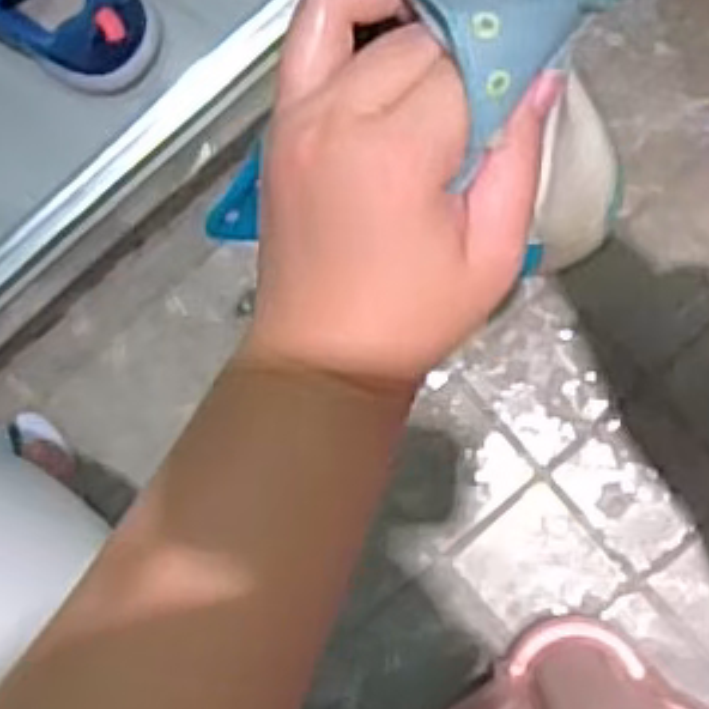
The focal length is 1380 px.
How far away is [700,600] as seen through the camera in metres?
0.94

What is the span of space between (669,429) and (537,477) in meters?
0.10

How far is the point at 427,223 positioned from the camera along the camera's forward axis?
41.2 cm

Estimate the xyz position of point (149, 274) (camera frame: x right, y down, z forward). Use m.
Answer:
(-0.151, -0.059, 1.010)

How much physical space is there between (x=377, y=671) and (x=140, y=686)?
587 mm

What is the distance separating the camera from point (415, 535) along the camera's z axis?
3.099ft

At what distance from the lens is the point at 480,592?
944 mm

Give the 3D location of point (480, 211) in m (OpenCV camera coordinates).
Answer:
(0.039, -0.044, 0.431)

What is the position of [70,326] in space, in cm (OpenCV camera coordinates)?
(-20.7, -2.0, 99.9)

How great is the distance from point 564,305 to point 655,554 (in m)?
0.18

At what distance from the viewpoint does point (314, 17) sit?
0.42 m

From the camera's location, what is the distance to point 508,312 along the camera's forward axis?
0.95 metres

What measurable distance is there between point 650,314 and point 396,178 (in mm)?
583

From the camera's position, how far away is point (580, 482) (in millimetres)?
948

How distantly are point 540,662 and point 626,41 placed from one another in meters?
0.43

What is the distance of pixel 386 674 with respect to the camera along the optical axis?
945mm

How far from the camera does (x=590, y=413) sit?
3.088 feet
